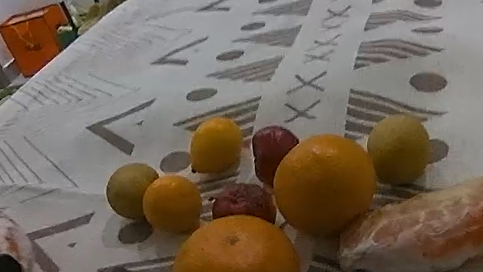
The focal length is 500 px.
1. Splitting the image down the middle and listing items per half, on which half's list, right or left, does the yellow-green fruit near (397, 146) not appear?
left
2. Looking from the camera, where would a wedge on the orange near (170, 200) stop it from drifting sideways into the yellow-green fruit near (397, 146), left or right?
right
